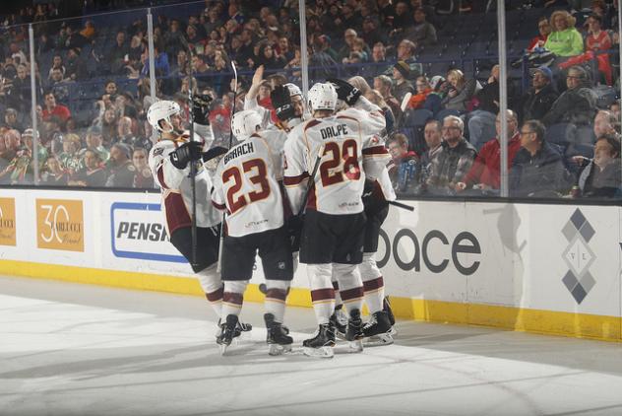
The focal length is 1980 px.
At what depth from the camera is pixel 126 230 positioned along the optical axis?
54.9ft

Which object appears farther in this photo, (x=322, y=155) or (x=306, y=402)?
(x=322, y=155)

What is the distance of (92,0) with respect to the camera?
81.2ft

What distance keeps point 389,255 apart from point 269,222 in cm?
241

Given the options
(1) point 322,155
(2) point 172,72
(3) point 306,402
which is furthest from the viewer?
(2) point 172,72

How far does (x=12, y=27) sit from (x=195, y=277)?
4.13m

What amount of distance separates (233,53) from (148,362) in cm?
547

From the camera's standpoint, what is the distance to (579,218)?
38.7 ft

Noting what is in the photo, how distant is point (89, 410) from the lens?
30.5 feet

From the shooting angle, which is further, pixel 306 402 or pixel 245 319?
pixel 245 319

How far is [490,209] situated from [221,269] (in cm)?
195

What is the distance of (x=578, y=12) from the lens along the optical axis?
13.4 m

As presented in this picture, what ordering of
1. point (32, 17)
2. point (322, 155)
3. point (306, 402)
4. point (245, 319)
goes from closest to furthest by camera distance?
point (306, 402), point (322, 155), point (245, 319), point (32, 17)

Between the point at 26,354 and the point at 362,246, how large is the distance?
2.16 metres

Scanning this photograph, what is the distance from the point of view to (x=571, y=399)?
9.23 meters

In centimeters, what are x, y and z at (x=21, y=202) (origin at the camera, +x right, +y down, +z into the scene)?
(-271, -5, 1849)

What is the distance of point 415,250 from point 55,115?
6.20 metres

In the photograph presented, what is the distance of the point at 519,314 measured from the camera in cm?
1237

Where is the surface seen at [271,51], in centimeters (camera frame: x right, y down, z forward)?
(-32, -125, 1590)

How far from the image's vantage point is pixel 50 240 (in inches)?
708

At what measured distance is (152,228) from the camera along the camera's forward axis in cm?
1629

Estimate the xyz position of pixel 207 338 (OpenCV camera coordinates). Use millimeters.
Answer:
(-665, 835, 12666)

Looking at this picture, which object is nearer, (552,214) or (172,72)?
(552,214)
